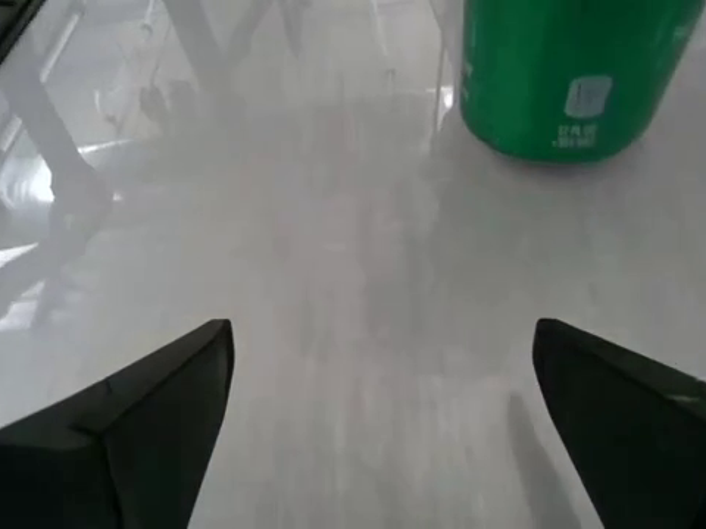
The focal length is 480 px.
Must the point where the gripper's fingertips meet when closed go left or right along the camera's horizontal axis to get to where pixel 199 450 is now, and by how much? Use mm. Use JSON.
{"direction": "left", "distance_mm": 36}

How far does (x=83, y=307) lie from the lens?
0.534ft

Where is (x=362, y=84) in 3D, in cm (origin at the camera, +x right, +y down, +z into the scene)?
(0.4, -8.1, 21.4)

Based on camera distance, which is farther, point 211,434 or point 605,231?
point 605,231

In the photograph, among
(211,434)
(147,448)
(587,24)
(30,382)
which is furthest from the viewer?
(30,382)

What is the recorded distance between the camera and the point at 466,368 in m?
0.13

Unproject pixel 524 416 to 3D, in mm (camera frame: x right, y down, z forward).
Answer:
(44, 39, 124)

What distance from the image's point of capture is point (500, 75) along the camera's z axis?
150 mm

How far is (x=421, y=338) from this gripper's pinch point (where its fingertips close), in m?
0.03

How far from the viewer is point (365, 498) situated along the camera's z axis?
0.387 ft

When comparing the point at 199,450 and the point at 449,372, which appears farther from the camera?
the point at 449,372

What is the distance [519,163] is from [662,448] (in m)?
0.12

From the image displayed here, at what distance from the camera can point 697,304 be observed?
136 millimetres

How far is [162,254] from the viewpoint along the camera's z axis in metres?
0.17

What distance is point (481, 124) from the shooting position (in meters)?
0.17

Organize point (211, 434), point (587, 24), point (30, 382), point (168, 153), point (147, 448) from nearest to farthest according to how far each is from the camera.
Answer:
point (147, 448) → point (211, 434) → point (587, 24) → point (30, 382) → point (168, 153)

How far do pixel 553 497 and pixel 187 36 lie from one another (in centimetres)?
27.3

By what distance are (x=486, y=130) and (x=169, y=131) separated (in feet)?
0.45

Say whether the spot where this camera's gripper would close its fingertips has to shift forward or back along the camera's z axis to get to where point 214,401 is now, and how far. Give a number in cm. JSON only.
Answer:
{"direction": "back", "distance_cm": 1.9}

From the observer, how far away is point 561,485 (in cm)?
11.4

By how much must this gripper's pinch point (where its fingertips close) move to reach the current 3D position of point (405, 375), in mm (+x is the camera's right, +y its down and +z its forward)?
(6, 13, 25)

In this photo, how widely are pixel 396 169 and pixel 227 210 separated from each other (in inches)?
2.59

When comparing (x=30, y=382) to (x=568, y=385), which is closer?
(x=568, y=385)

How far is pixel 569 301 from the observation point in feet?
0.46

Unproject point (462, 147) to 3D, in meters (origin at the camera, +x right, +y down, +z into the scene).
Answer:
(0.042, -0.045, 0.183)

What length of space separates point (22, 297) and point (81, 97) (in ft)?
0.40

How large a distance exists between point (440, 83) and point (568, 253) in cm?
9.9
